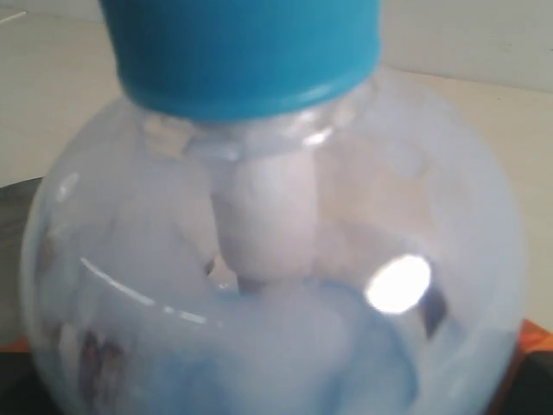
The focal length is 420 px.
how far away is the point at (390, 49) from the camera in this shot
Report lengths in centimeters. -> roughly 48.3 centimeters
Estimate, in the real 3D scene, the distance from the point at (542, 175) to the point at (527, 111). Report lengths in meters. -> roughly 0.097 meters
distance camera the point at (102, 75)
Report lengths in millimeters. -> roughly 546 millimeters
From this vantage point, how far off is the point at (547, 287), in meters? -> roughly 0.257 meters
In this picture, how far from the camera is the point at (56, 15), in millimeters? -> roughly 737 millimeters
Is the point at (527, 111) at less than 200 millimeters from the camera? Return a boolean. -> false
